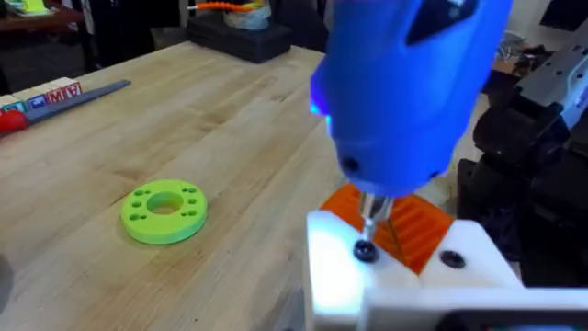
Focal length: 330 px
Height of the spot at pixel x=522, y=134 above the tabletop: 128 millimeters
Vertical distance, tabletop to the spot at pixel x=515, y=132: 128 millimeters
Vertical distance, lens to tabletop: 282 millimeters
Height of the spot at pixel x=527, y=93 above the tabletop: 164 millimeters
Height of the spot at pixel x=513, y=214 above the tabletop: 37 millimeters
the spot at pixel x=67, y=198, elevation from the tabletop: 0 millimeters
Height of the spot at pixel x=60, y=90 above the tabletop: 24 millimeters
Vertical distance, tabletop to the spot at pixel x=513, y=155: 106 millimeters
